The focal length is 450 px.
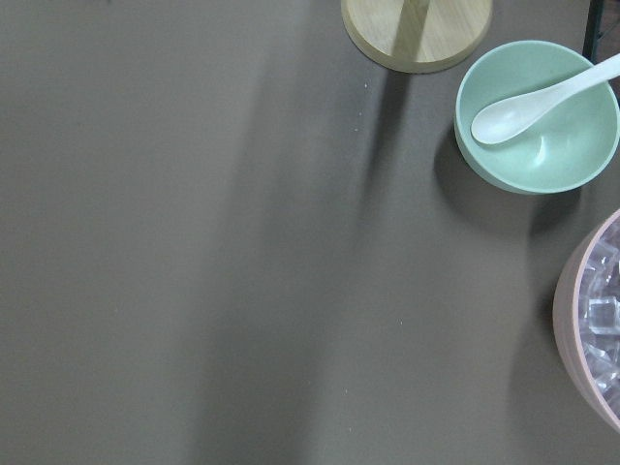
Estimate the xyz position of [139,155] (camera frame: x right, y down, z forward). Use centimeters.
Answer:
(-16.4, -7.2, 42.9)

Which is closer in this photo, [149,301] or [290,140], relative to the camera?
[149,301]

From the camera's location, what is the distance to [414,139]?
0.43 meters

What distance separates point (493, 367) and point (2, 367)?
1.405 ft

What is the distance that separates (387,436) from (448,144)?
10.48 inches

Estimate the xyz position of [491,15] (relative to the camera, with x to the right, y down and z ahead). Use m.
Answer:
(0.181, -0.216, 0.448)

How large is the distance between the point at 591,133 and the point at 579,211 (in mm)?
70

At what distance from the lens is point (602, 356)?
0.33 metres

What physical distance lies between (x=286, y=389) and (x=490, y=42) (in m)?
0.38

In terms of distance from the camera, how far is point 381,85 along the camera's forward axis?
17.23 inches

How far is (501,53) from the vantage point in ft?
1.26

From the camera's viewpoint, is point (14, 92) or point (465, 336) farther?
point (14, 92)

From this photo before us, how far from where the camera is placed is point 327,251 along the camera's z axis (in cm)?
40.7

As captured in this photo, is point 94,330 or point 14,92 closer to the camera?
point 94,330

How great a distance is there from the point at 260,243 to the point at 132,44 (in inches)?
9.69

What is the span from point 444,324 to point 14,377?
0.38 metres

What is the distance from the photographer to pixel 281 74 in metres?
0.44

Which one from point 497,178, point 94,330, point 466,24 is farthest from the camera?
point 466,24

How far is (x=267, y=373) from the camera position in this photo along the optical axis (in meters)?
0.39

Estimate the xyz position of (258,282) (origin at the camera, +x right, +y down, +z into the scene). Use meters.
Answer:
(-0.048, 0.046, 0.403)

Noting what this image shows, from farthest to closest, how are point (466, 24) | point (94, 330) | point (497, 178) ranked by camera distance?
1. point (466, 24)
2. point (94, 330)
3. point (497, 178)

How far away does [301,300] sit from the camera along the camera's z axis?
0.40 m

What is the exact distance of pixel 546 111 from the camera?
1.287ft
